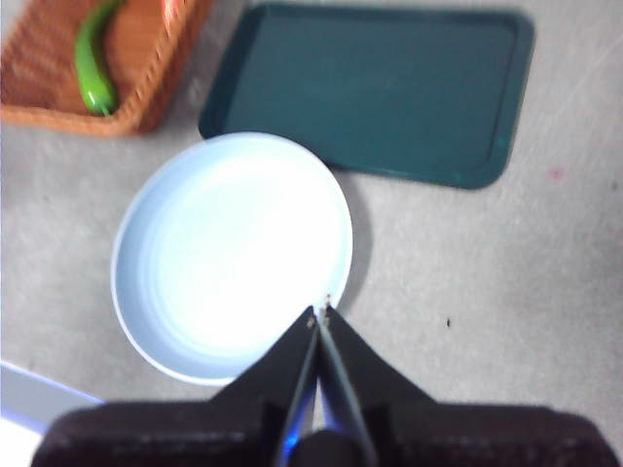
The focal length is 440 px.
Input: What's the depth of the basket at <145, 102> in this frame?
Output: 37.0 centimetres.
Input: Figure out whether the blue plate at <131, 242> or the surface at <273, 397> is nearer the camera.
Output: The surface at <273, 397>.
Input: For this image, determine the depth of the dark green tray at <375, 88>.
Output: 37.3 centimetres.
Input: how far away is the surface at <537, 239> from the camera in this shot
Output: 30.7 centimetres.
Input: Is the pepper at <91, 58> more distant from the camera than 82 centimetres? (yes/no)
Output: No.
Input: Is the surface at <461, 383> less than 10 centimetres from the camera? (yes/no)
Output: No.
